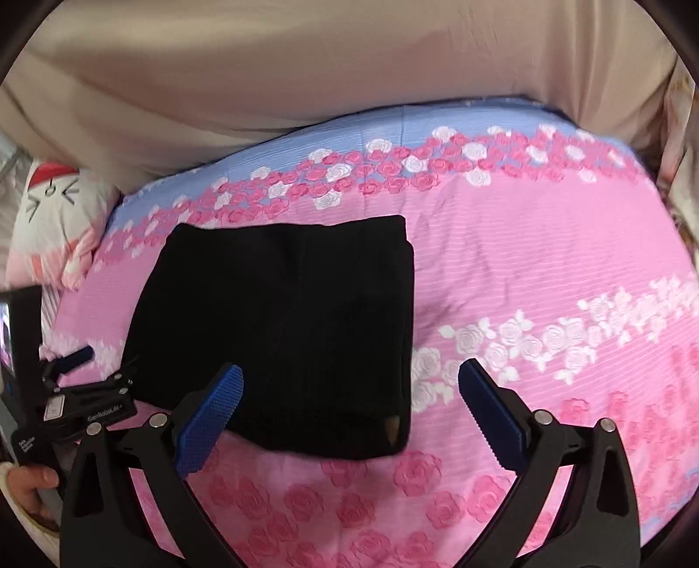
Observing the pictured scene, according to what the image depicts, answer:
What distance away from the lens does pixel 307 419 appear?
0.142 meters

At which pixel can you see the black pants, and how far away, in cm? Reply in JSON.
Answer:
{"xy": [284, 332], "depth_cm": 17.4}

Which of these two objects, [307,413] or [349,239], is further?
[349,239]

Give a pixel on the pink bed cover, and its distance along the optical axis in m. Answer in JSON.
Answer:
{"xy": [546, 271], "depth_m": 0.202}

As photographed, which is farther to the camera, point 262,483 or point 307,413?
point 262,483

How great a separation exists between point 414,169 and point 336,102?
169 mm

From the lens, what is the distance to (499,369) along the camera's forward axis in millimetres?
176

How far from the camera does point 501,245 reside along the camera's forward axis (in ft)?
0.750

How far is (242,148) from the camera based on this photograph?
441 mm

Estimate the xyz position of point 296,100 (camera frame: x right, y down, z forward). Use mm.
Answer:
(-76, -270, 325)

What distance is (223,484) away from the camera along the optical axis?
0.169 metres

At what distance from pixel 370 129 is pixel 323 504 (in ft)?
1.511

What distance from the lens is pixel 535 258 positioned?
0.694ft

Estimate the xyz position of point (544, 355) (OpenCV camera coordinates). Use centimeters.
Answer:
(15.7, 5.7, 16.9)

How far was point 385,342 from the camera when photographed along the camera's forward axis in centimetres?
15.1

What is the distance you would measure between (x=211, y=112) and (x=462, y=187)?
1.286 feet

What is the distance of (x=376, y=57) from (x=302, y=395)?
36.8cm

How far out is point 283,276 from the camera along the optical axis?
19.6 cm

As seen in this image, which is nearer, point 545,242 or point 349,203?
point 545,242
